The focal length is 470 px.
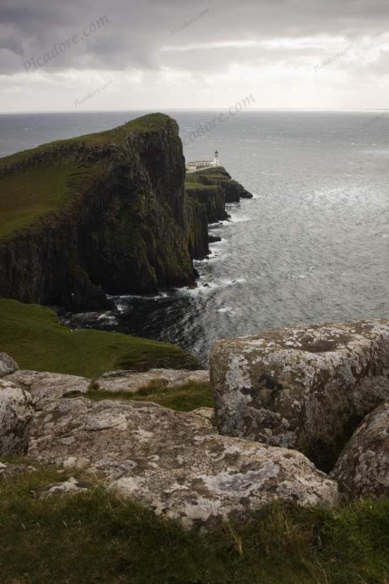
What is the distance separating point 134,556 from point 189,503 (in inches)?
55.8

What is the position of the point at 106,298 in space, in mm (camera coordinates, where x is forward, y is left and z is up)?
(76000, 14371, -1000)

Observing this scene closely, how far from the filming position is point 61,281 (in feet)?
236

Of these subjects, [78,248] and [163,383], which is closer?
[163,383]

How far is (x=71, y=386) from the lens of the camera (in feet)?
70.7

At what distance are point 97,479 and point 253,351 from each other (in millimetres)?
5308

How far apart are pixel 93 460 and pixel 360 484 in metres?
5.76

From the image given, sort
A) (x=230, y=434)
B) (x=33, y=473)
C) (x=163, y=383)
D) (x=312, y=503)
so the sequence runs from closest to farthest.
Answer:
1. (x=312, y=503)
2. (x=33, y=473)
3. (x=230, y=434)
4. (x=163, y=383)

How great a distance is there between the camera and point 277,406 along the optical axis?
11656mm

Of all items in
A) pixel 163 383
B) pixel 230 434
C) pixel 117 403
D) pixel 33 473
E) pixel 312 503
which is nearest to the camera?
pixel 312 503

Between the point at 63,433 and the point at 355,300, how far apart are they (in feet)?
232

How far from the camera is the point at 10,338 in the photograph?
4231 cm

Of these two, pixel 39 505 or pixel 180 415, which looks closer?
pixel 39 505

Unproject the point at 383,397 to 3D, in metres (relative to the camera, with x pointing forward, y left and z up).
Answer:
(12.62, -5.09, -2.84)

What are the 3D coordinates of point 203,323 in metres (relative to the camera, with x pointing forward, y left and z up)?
(69.56, -1.40, -4.67)

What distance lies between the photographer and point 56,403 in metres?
14.9

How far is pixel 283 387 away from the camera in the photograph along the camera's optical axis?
11844mm

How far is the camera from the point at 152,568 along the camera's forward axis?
670 cm

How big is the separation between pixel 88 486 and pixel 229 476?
268cm

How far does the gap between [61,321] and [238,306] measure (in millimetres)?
29034

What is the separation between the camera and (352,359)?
1259cm

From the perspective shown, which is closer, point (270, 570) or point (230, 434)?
point (270, 570)

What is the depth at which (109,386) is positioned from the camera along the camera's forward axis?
22703 mm
